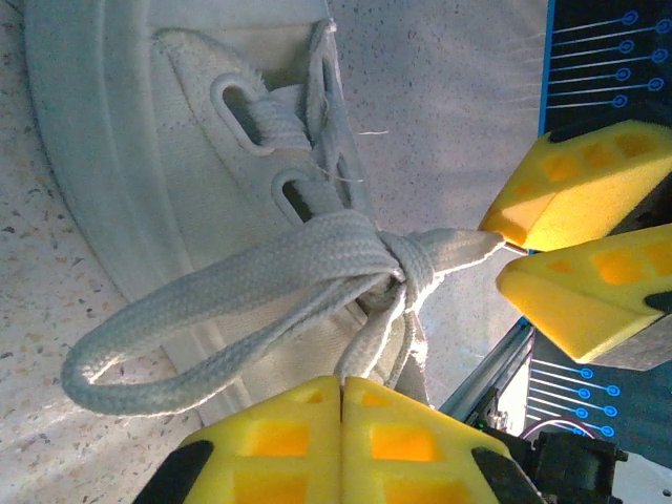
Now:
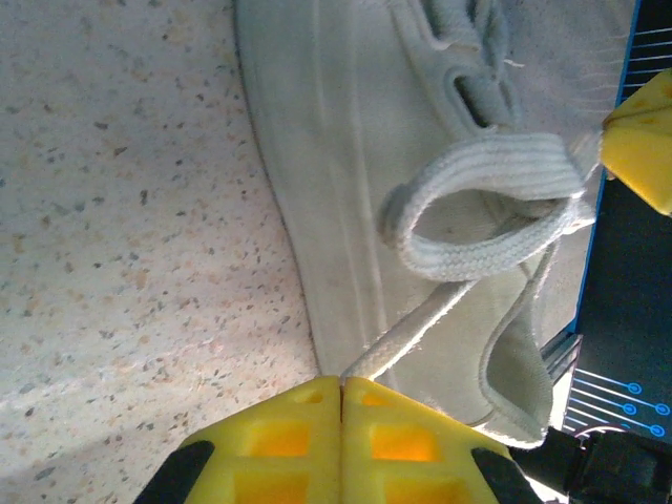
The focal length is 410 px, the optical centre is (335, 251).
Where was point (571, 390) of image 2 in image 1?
[530, 380]
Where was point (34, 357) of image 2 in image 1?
out of view
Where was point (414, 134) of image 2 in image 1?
[246, 247]
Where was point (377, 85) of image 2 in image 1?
[196, 204]
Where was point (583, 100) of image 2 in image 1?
[502, 108]
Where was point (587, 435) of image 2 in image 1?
[538, 433]
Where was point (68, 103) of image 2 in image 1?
out of view
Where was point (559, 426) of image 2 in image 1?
[521, 418]
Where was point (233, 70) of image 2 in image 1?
[51, 191]
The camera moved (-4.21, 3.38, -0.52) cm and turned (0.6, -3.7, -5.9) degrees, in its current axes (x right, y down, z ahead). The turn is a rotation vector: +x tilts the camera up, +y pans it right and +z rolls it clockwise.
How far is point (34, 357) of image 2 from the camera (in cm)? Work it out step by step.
Match in image 1: out of view, so can't triangulate
Depth by eye ≈ 10.7 cm
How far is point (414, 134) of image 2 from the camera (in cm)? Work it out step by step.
Match in image 1: (246, 247)
Lens distortion: small
With the camera's turn undone = (246, 247) rotated by (-0.6, 3.7, 5.9) degrees = (274, 244)
Parallax in x = 274 − 414 = -140 px
Pixels from centre = 274 − 335 = -61 px
Depth = (focal length × move right − pixels from centre × move ahead) ÷ parallax = (410 × (-4.21) − (-61) × (-0.52)) ÷ (-140) = (-1726.1 − 31.72) ÷ (-140) = -1757.82 ÷ (-140) = 12.6 cm
